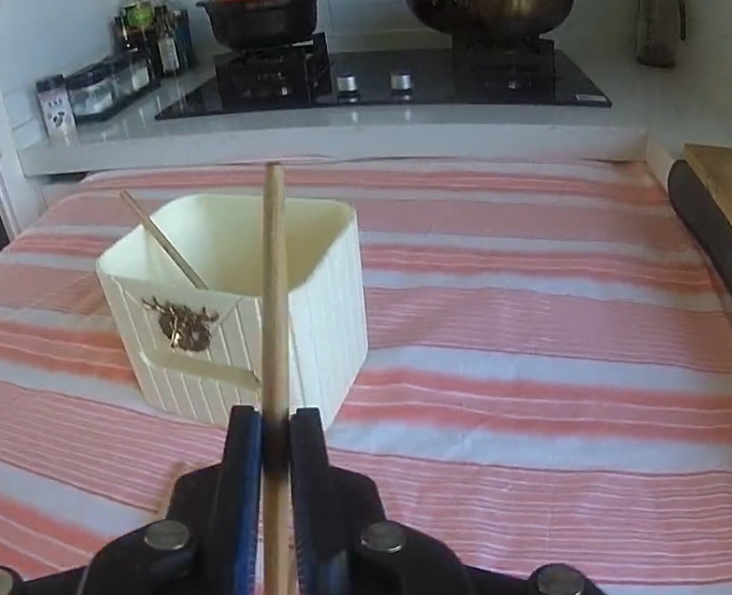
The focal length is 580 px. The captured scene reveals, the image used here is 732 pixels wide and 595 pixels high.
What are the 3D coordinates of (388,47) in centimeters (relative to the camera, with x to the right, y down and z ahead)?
(6.6, -56.6, 122.4)

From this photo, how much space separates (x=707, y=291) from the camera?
49.2 centimetres

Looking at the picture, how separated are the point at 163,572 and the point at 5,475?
1.278ft

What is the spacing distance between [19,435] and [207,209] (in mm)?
244

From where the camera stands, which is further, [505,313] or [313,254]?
[505,313]

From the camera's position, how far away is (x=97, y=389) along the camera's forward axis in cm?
43.8

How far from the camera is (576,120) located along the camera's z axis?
74.6 centimetres

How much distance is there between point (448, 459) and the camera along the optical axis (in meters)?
0.37

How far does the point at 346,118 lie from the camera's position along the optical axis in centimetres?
80.5

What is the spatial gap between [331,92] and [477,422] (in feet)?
2.29

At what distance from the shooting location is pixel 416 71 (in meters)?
1.01

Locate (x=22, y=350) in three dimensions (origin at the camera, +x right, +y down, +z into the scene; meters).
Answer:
(-0.328, 0.056, 0.482)

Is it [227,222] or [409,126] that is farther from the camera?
[409,126]

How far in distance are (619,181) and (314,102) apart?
48.8cm

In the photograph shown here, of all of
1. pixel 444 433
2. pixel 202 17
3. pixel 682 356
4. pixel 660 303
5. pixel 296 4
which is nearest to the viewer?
pixel 444 433

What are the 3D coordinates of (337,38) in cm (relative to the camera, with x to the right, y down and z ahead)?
(-5.2, -60.0, 124.2)

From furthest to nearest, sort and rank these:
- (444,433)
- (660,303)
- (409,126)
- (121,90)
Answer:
1. (121,90)
2. (409,126)
3. (660,303)
4. (444,433)

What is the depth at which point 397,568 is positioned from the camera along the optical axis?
7.1cm

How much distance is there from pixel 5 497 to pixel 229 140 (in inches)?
23.81

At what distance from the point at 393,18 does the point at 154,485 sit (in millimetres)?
1163

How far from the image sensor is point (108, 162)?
852 millimetres

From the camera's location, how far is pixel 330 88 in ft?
3.07

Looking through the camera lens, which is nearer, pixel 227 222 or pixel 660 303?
pixel 227 222
